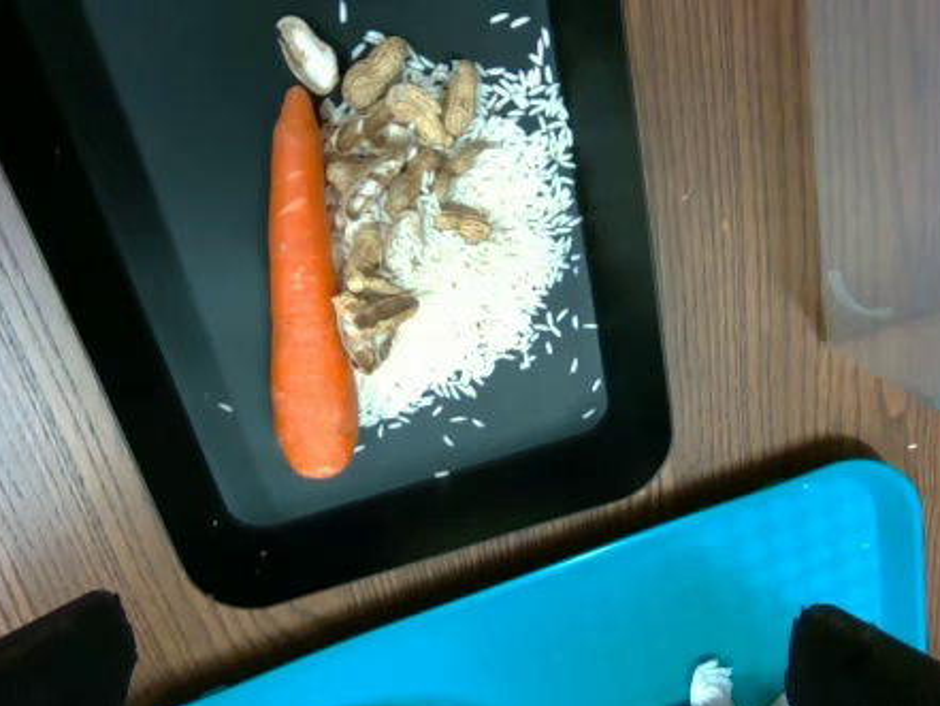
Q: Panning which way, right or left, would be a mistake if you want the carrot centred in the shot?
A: Right
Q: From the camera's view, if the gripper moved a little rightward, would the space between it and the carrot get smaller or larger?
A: Larger
